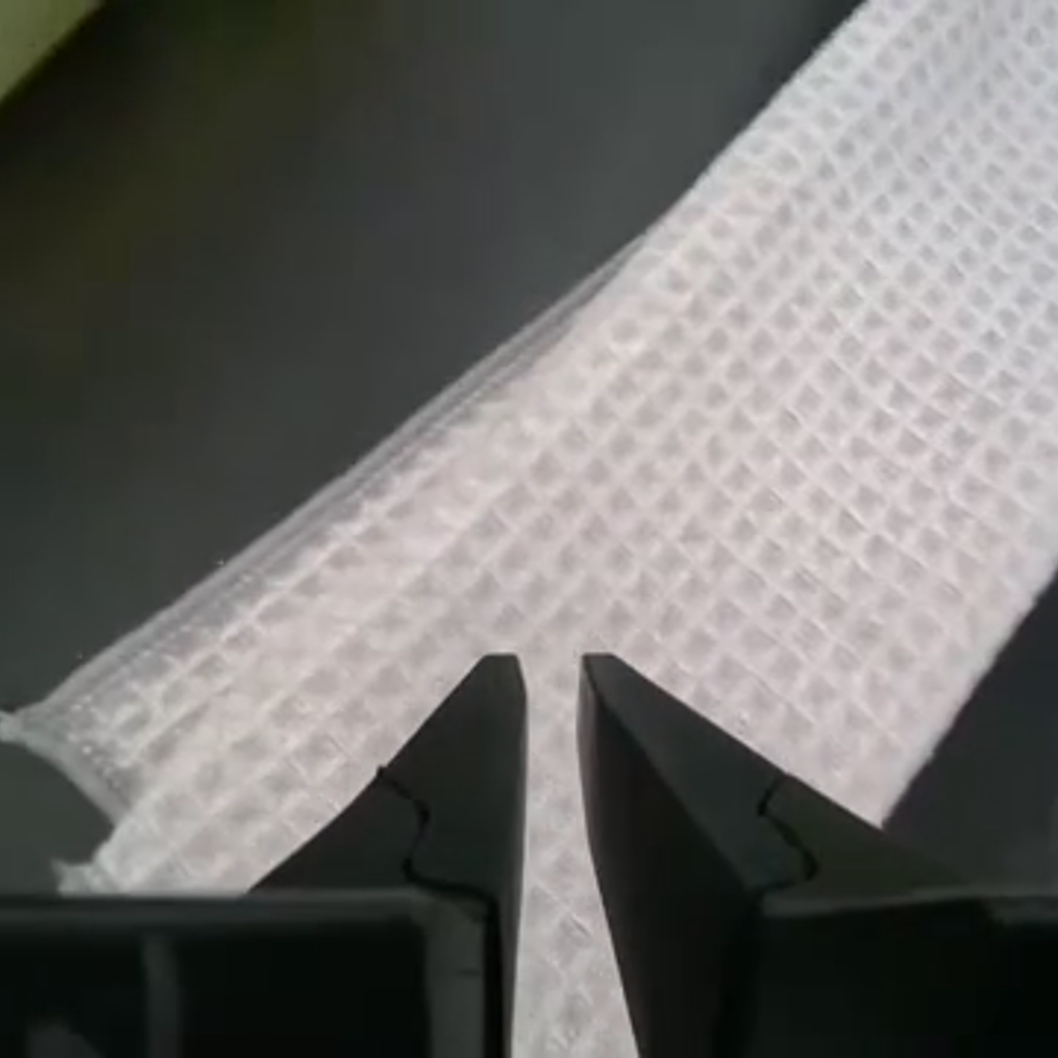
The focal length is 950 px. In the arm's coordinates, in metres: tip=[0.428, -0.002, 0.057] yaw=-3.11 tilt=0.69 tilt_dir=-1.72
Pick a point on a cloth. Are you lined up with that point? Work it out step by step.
Cloth: at (756, 486)
Going straight down, the gripper lands at: (484, 752)
Error right in the picture ~ 0.049 m
Error up in the picture ~ 0.046 m
Picture right, in the arm's axes = (cos(yaw), sin(yaw)) = (cos(-3.11), sin(-3.11)) = (-1.000, -0.032)
Picture up, in the arm's axes = (-sin(yaw), cos(yaw)) = (0.032, -1.000)
Move = error right * picture right + error up * picture up = 0.049 * (-1.000, -0.032) + 0.046 * (0.032, -1.000) = (-0.048, -0.048) m
New position = tip + move = (0.428, -0.002) + (-0.048, -0.048) = (0.380, -0.050) m
Length of the move = sqrt((-0.048)**2 + (-0.048)**2) = 0.068 m
Lined up (within 0.02 m)? 0.068 >= 0.02, so no
